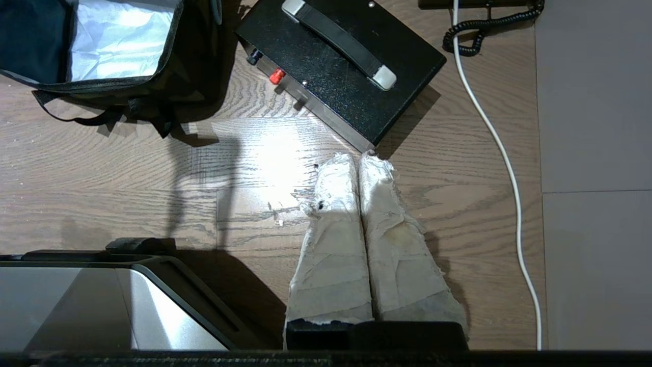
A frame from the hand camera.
Tell me whether the spot at pixel (41, 19) is closer to the camera than the spot at pixel (39, 300).

No

Looking at this photo, is the spot at pixel (603, 286) or the spot at pixel (99, 45) farther from where the picture was taken?

The spot at pixel (99, 45)

What's the range from the camera to the spot at pixel (511, 215)?

60 cm

Give me the depth of the spot at pixel (515, 115).

60 cm

